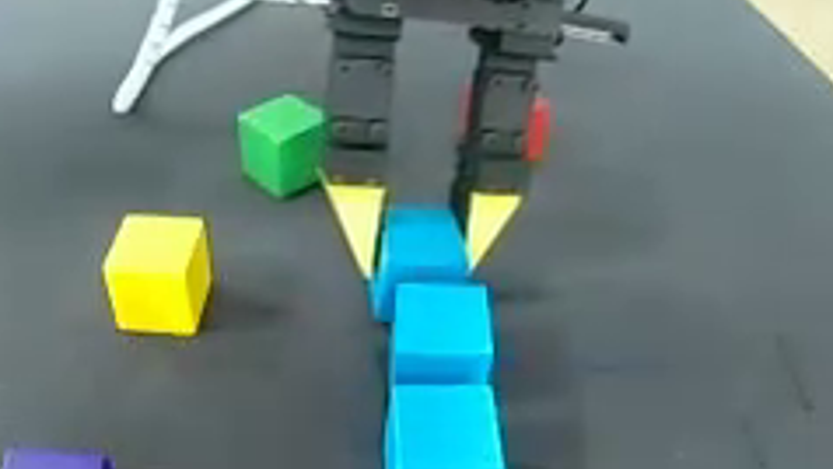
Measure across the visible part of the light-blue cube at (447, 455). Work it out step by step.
Physical size ≈ 3.1 cm
Opposite edges: (386, 455), (502, 455)
Apparent size = 502 - 386 = 116 px
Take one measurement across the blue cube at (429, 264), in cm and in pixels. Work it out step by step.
Physical size ≈ 3.1 cm
Opposite edges: (379, 264), (467, 264)
Apparent size = 467 - 379 = 88 px
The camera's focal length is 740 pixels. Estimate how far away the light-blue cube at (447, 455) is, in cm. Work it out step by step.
Distance = focal length * physical size / apparent size = 740 * 3.1 / 116 = 19.8 cm
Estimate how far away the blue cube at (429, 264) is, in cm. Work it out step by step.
Distance = focal length * physical size / apparent size = 740 * 3.1 / 88 = 26.1 cm
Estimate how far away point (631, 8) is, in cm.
50.1
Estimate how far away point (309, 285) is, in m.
0.285
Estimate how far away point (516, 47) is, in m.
0.236
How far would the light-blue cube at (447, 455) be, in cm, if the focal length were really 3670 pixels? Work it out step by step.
Distance = focal length * physical size / apparent size = 3670 * 3.1 / 116 = 98.1 cm
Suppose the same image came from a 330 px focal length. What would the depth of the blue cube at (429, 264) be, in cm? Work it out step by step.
Distance = focal length * physical size / apparent size = 330 * 3.1 / 88 = 11.6 cm
